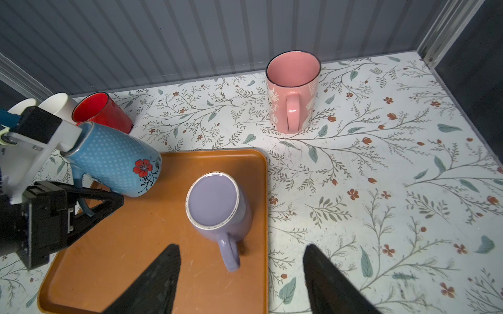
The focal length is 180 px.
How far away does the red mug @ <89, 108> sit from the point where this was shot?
429mm
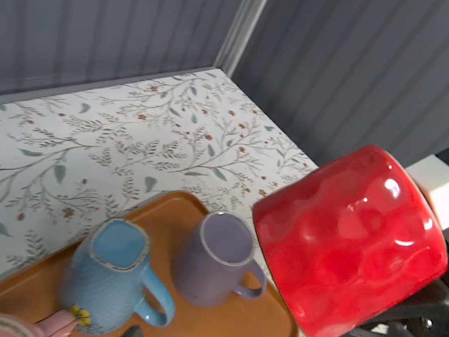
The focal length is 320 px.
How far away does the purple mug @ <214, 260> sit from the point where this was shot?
356mm
